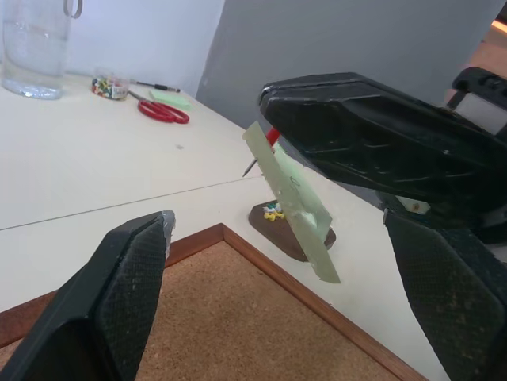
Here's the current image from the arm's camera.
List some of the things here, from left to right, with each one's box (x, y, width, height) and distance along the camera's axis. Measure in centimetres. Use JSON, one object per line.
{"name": "clear glass pitcher", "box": [2, 0, 80, 99], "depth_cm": 41.0}
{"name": "red scissors", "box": [128, 90, 61, 34], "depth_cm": 57.7}
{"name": "cork board", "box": [136, 241, 262, 140], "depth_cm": 20.5}
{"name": "red screwdriver", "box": [242, 127, 38, 50], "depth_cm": 10.3}
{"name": "brown wooden coaster", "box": [249, 200, 87, 62], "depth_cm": 33.8}

